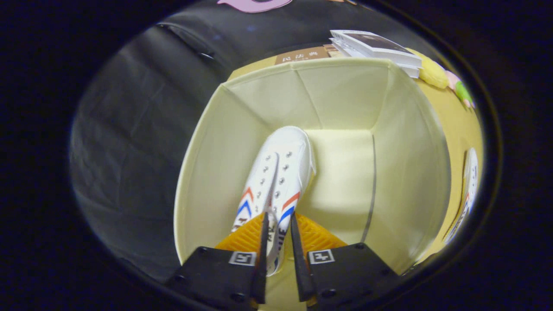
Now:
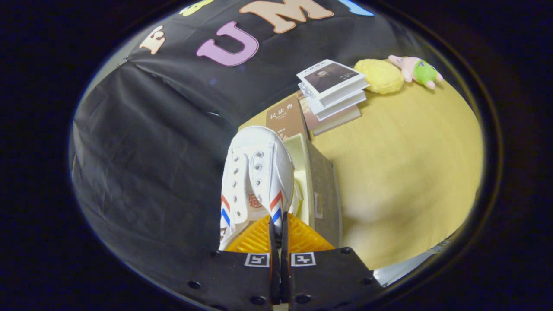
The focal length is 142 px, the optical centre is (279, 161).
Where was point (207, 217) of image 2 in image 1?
[170, 177]
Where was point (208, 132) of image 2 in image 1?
[194, 74]
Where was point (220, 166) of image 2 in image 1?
[197, 114]
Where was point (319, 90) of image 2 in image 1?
[371, 45]
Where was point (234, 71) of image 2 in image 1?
[250, 18]
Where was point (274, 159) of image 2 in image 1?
moved
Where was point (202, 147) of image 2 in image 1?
[182, 89]
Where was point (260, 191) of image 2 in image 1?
moved
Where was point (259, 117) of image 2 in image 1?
[264, 61]
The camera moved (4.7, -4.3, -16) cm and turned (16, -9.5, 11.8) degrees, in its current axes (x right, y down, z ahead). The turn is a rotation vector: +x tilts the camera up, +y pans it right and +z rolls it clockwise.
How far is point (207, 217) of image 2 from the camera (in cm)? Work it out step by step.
Match in image 1: (170, 177)
Lens distortion: too large to triangulate
Estimated depth ≈ 67.2 cm
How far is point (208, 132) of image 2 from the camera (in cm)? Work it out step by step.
Match in image 1: (194, 74)
Lens distortion: too large to triangulate
Estimated depth ≈ 82.9 cm
